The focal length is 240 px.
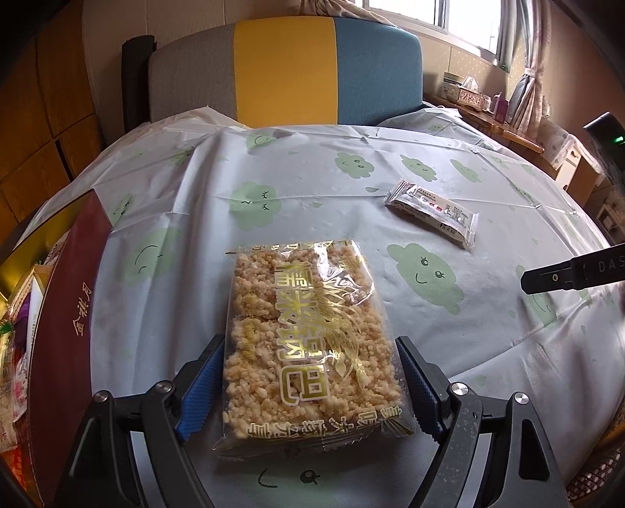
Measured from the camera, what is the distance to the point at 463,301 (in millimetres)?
139

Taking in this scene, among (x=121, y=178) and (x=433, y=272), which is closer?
(x=433, y=272)

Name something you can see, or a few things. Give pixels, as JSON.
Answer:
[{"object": "dark red box", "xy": [66, 313]}]

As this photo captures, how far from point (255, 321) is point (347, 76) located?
0.95 meters

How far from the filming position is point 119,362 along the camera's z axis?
0.10m

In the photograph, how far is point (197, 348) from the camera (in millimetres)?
114

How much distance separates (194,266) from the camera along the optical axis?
15.1 centimetres

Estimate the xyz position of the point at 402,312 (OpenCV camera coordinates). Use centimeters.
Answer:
(5.4, 2.3, 13.3)

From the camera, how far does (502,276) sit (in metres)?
0.15

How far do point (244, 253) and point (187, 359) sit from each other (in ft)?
0.22

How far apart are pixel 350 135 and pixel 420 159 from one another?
4.50 inches

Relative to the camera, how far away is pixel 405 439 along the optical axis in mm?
86

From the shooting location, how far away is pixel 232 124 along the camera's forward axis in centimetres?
64.8

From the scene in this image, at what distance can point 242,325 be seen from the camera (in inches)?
3.95

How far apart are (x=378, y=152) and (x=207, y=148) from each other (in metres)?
0.23

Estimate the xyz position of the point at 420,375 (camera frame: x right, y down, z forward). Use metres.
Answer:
(0.043, 0.040, 0.081)

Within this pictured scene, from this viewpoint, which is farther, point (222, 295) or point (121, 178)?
point (121, 178)
